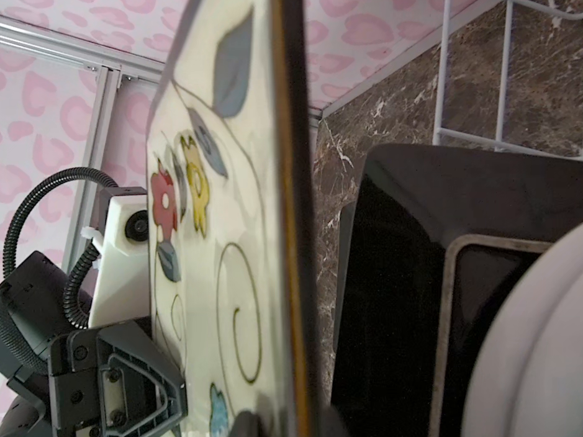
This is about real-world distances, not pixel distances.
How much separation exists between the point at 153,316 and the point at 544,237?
20.5 cm

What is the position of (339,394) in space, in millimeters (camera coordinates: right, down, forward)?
(20, 69, 181)

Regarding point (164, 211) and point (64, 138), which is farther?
point (64, 138)

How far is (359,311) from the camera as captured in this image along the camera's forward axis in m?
0.180

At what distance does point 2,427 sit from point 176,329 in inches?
8.30

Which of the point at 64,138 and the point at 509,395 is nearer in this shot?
the point at 509,395

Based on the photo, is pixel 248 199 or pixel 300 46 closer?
pixel 300 46

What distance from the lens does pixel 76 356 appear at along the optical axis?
0.239 m

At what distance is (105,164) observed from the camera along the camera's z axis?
2.340 feet

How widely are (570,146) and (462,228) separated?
0.234 metres

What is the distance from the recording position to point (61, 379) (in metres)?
0.239

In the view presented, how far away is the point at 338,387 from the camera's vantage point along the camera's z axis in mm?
181

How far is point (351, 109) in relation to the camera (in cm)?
68.5

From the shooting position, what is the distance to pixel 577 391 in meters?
0.132

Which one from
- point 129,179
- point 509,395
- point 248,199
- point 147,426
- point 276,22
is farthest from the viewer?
point 129,179

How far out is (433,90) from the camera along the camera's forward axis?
0.497 meters

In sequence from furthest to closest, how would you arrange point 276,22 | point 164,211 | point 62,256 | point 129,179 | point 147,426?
point 129,179, point 62,256, point 147,426, point 164,211, point 276,22

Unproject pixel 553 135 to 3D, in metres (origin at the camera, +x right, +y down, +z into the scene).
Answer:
(0.216, -0.066, 0.345)

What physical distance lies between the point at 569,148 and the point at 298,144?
0.349 m

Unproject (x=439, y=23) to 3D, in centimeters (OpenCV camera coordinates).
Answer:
(18.9, -23.5, 52.5)

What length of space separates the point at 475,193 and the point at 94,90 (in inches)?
28.25

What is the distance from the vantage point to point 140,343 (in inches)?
9.02

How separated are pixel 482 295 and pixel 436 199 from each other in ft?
0.126
